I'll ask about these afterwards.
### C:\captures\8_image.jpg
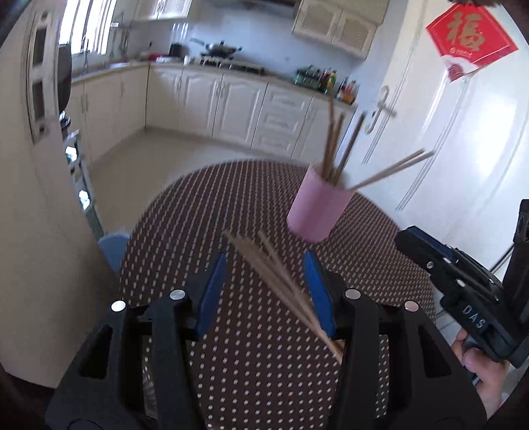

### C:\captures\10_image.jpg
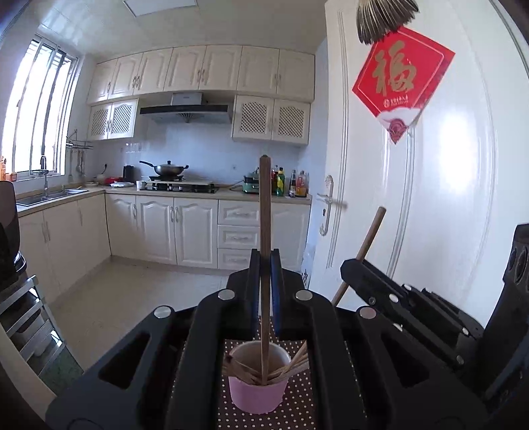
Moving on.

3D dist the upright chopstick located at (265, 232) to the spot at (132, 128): 230.0 cm
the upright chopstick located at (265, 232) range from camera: 12.6 cm
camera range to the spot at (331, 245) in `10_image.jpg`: 79.1 cm
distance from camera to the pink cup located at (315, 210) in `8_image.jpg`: 29.7 cm
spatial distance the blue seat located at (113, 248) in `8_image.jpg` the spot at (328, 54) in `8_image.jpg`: 238.3 cm
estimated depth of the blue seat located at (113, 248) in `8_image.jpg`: 67.6 cm
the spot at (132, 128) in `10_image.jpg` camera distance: 171.7 cm
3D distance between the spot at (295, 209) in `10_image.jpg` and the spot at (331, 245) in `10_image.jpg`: 102.6 cm
